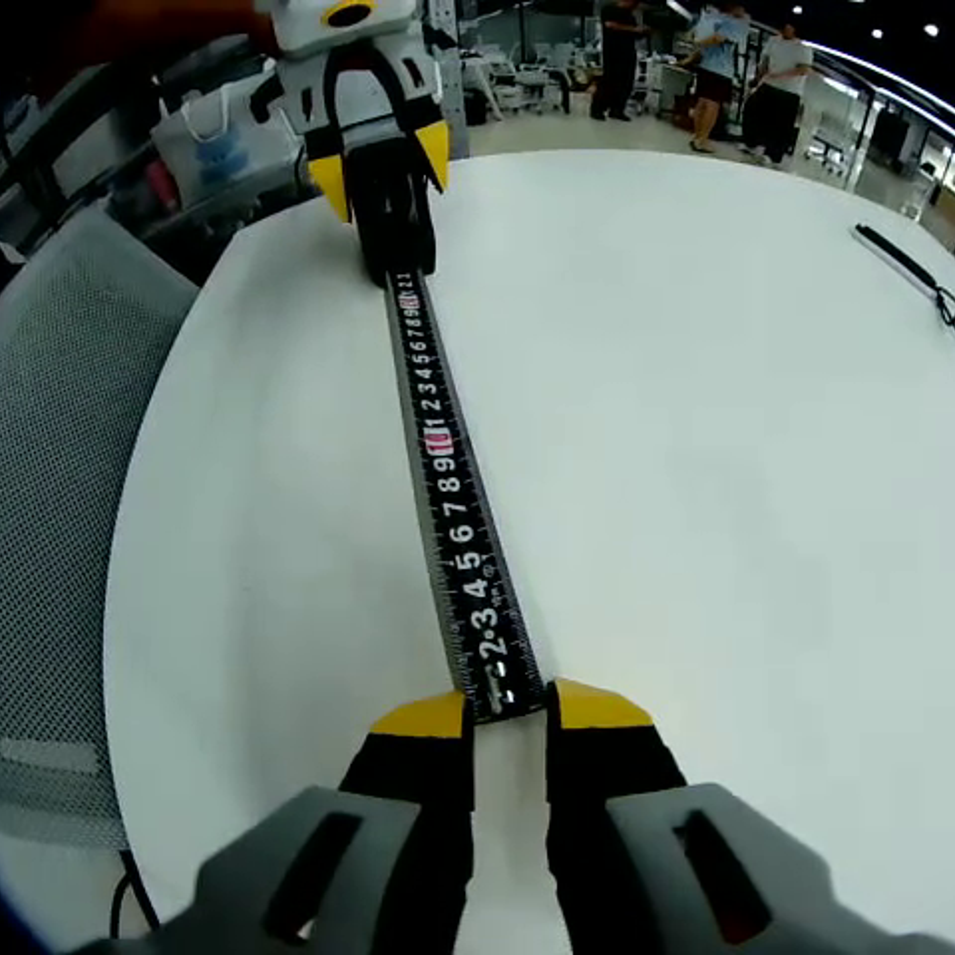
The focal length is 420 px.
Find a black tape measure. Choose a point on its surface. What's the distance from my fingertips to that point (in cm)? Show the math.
Where the fingertips would meet: at (526, 686), depth ≈ 12.5 cm
Black tape measure: at (480, 617), depth ≈ 12.7 cm
Ahead = object depth - fingertip depth = 12.7 - 12.5 = 0.2 cm
Right of the fingertips ≈ -1.4 cm
Down from the fingertips ≈ -2.3 cm
Distance = √(ahead² + right² + down²) = √(0.2² + (-1.4)² + (-2.3)²) = 2.7 cm
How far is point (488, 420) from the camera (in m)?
0.18
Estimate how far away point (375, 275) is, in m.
0.23
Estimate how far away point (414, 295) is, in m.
0.21
